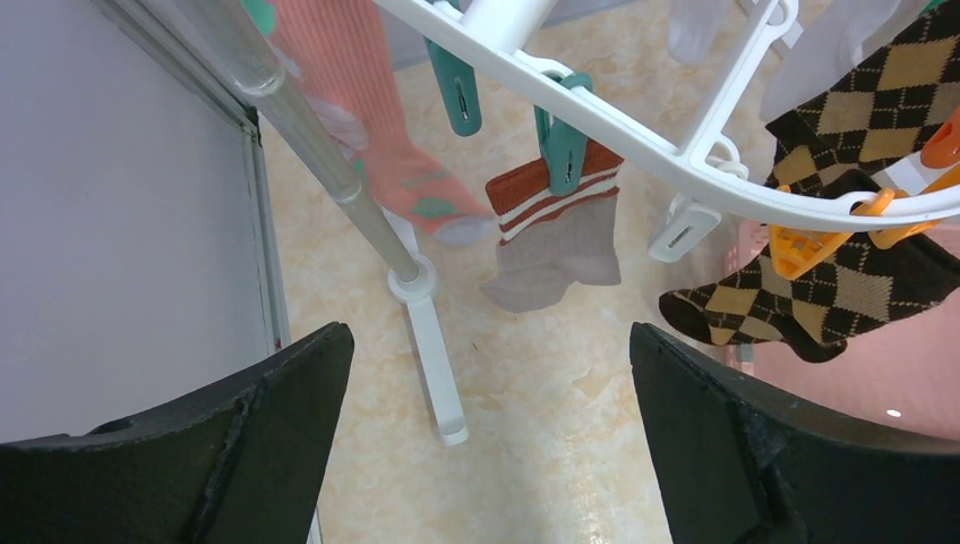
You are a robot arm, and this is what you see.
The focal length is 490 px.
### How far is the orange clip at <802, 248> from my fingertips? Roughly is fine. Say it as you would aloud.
Sixteen centimetres

